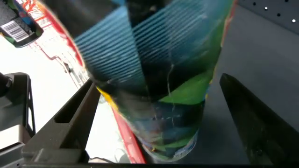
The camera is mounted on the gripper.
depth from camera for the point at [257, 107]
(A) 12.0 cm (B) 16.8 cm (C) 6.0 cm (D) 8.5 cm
D
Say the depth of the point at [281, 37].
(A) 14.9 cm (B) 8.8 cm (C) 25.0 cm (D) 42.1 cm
C
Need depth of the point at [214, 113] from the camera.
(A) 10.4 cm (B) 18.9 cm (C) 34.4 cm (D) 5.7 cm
B
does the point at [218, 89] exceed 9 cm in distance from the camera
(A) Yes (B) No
A
